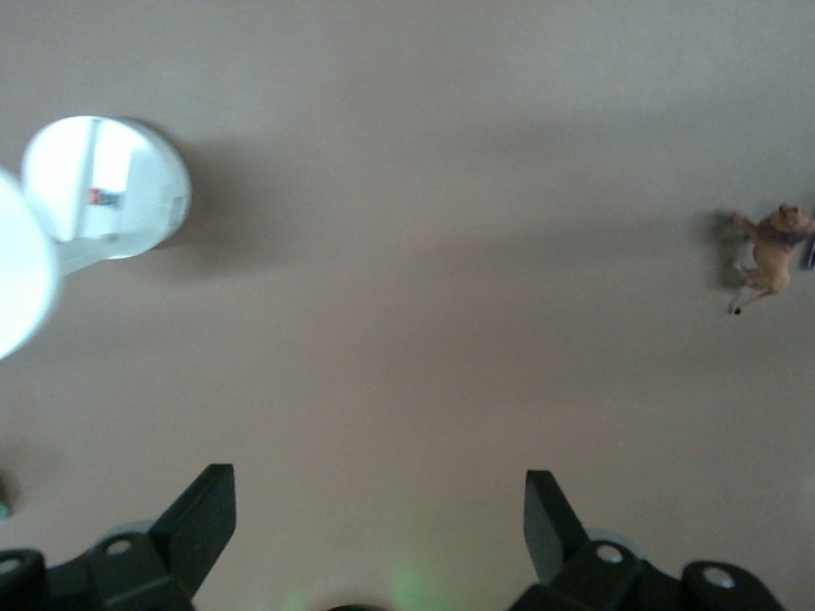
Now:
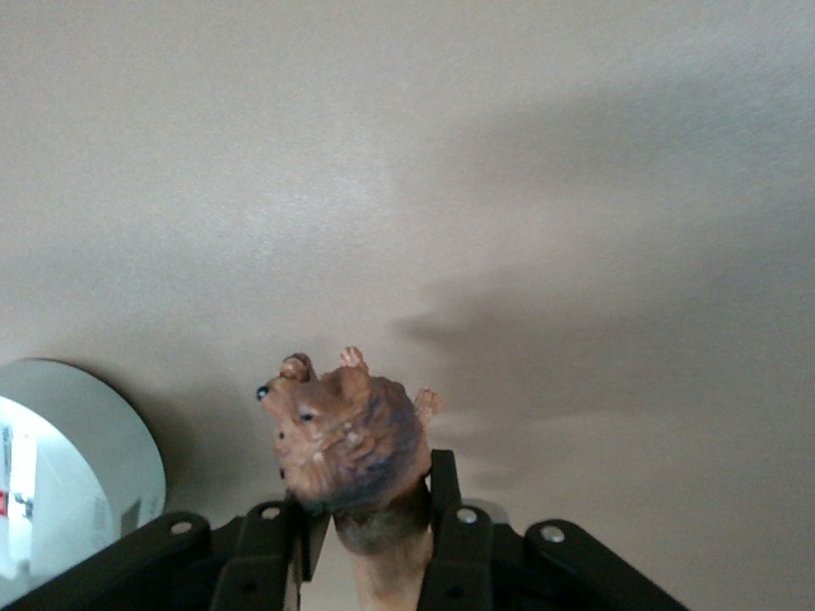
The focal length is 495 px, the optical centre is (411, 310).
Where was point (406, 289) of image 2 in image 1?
[333, 91]
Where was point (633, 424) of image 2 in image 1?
[435, 168]
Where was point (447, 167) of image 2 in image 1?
[356, 30]
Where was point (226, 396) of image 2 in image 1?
[232, 145]
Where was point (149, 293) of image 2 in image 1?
[192, 81]
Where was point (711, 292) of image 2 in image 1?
[468, 103]
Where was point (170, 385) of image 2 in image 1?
[199, 137]
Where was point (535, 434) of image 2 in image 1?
[391, 172]
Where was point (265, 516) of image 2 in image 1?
on the gripper
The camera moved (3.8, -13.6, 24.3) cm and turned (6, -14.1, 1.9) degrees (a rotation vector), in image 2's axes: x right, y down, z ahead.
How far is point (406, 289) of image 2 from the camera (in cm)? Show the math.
In image 1: (333, 91)
Lens distortion: small
Corrected for the turn = (333, 91) rotated by (-6, 14.1, -1.9) degrees = (450, 153)
Shift in y = 153 − 289 = -136 px
Pixels from centre = 153 − 310 = -157 px
Depth = (focal length × move down − pixels from centre × move ahead) ÷ shift = (495 × (-13.6) − (-157) × 24.3) ÷ (-136) = (-6732 − (-3815.1)) ÷ (-136) = -2916.9 ÷ (-136) = 21.4 cm
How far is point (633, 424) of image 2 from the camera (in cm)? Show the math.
In image 1: (435, 168)
Lens distortion: small
Corrected for the turn = (435, 168) rotated by (-6, 14.1, -1.9) degrees = (555, 215)
Shift in y = 215 − 424 = -209 px
Pixels from centre = 215 − 310 = -95 px
Depth = (focal length × move down − pixels from centre × move ahead) ÷ shift = (495 × (-13.6) − (-95) × 24.3) ÷ (-209) = (-6732 − (-2308.5)) ÷ (-209) = -4423.5 ÷ (-209) = 21.2 cm
